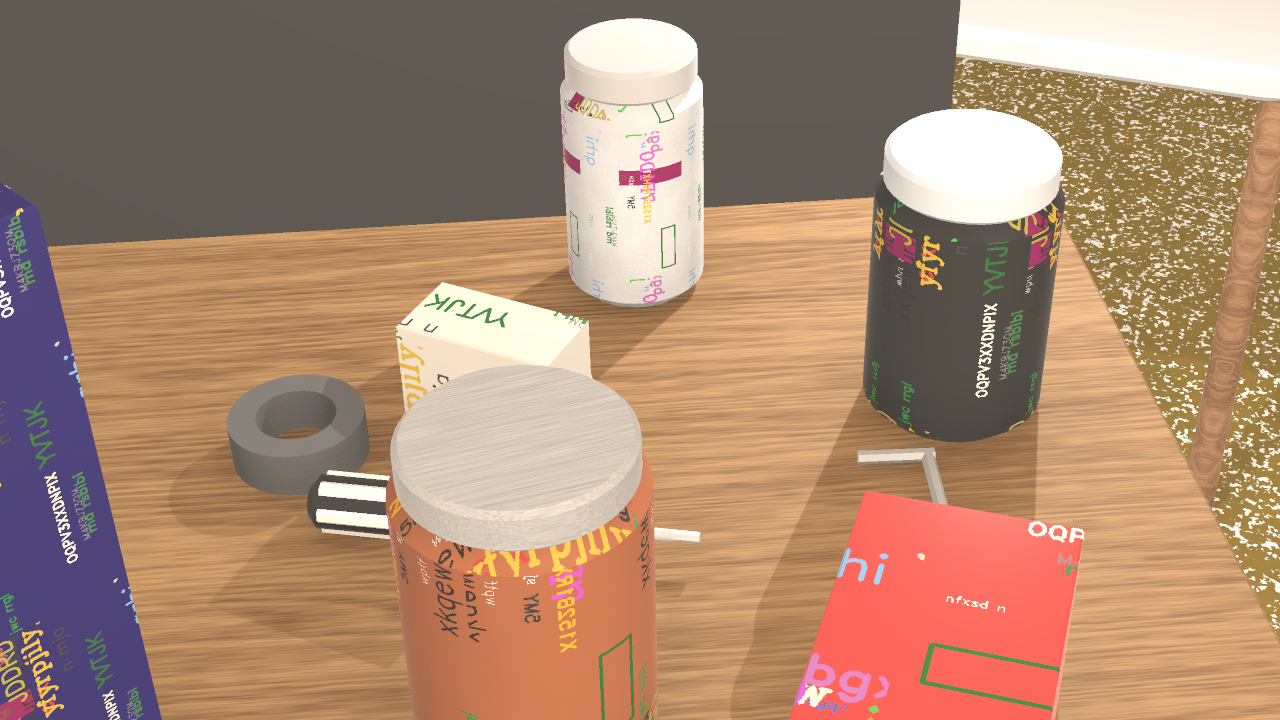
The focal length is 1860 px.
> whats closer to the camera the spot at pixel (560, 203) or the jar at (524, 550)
The closer one is the jar at (524, 550).
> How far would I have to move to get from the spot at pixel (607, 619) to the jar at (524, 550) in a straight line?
That's roughly 39 mm.
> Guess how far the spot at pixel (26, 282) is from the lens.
Approximately 484 mm.
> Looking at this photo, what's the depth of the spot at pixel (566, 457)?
Estimated at 538 mm.
